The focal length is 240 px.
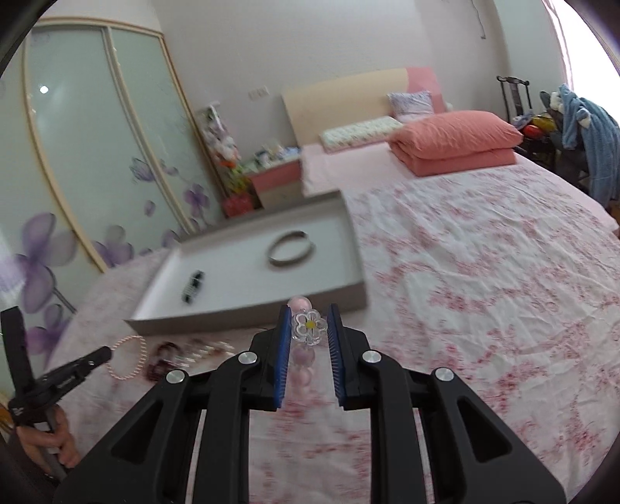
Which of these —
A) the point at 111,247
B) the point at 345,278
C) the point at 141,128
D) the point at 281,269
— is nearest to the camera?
the point at 345,278

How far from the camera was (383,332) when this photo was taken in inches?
7.43

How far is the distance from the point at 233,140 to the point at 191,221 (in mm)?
938

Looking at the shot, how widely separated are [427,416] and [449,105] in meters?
2.61

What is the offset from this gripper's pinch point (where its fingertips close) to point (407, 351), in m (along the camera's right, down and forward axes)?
(0.077, 0.043, 0.038)

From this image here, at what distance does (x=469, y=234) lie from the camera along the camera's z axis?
243 mm

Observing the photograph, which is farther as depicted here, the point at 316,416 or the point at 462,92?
the point at 462,92

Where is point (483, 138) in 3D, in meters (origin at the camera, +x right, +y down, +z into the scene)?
(0.849, -0.552, 0.844)

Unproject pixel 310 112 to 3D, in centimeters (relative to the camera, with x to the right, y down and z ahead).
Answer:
(0.5, -123.2, 186.9)

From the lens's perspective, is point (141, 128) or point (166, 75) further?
point (166, 75)

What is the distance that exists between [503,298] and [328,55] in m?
2.30

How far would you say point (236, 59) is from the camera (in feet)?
5.19

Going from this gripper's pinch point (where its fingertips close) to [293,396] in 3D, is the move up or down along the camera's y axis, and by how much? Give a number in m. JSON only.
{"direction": "down", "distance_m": 0.077}

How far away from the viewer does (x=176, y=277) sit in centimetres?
36.4

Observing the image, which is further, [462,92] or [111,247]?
[462,92]

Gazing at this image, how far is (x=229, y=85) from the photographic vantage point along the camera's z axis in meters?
1.73

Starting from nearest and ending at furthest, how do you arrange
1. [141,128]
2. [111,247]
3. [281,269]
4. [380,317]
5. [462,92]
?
[380,317] < [281,269] < [111,247] < [141,128] < [462,92]

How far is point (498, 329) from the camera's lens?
5.75 inches

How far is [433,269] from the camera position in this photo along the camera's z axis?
223mm

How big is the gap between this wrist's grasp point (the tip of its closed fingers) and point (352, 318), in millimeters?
93

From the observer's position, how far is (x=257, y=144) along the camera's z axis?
209.3 cm

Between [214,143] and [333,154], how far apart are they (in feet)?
3.53

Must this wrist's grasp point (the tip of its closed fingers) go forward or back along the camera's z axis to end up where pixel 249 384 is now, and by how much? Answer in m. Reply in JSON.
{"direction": "back", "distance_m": 0.062}

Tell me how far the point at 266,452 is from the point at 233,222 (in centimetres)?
35.0

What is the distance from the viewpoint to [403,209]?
324 mm

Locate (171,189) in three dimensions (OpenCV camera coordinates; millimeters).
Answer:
(-991, -446, 1478)

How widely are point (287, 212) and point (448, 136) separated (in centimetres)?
99.1
